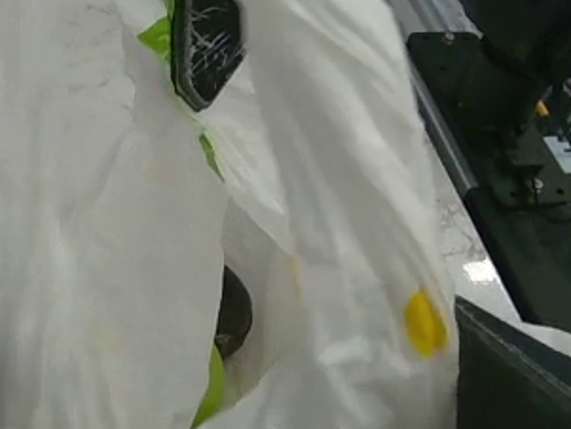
(1) Estimate the real-world distance between pixel 532,323 and pixel 76,137. Measure in mm. A rough figure will do. Tell me briefly.
Solution: 339mm or so.
(2) Estimate how far from the lens pixel 532,323 is. Measure in mm. A rough figure will do. Answer in a sentence.
Solution: The camera is 511mm from pixel 532,323.
(3) Say whether pixel 397,158 is located less than 90mm from the camera that shot this.
Solution: no
